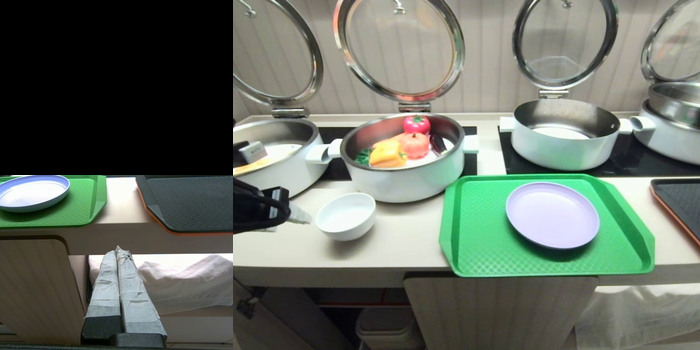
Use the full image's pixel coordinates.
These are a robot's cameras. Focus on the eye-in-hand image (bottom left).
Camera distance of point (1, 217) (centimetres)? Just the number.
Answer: 33.3
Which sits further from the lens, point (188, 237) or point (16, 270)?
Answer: point (16, 270)
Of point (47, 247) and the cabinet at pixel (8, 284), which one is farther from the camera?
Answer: cabinet at pixel (8, 284)
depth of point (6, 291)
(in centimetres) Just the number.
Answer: 49.7
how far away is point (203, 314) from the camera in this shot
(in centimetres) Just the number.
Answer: 71.3
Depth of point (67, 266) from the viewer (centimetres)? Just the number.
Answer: 41.1
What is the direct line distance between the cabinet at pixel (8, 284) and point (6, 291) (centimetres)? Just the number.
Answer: 4.7
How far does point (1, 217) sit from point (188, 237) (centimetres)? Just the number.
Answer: 41.9
